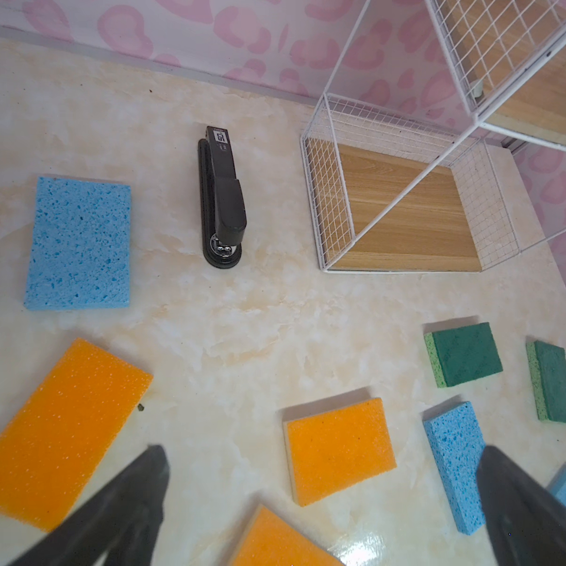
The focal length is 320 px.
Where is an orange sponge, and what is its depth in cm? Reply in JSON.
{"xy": [28, 478], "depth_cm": 22.6}
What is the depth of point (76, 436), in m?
0.25
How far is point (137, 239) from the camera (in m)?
0.33
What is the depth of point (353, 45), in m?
0.47
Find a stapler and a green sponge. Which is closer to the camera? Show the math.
Stapler: at (220, 185), depth: about 32.4 cm
Green sponge: at (461, 348), depth: about 44.2 cm
Compare the depths: 32.4 < 44.2
Answer: stapler
